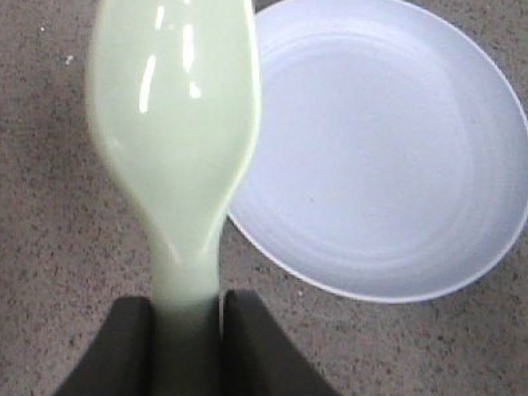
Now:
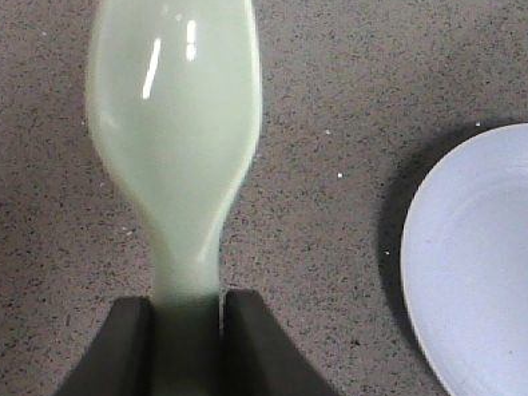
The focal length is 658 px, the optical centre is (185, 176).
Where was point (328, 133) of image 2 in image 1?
hidden
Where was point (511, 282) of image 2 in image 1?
[310, 139]
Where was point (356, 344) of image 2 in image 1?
hidden
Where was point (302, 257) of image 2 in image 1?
hidden
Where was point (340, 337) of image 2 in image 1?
hidden
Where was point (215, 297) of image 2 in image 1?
on the gripper
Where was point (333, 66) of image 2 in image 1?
out of view
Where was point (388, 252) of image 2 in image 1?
hidden
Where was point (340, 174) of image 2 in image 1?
hidden
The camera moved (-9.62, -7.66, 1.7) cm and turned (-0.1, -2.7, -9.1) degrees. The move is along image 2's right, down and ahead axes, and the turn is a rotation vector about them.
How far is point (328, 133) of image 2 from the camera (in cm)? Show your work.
Same point in image 1: hidden, so can't triangulate
Depth by eye ~ 46.1 cm
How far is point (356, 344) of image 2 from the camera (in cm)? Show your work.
Same point in image 1: hidden, so can't triangulate
Depth by eye ~ 40.2 cm
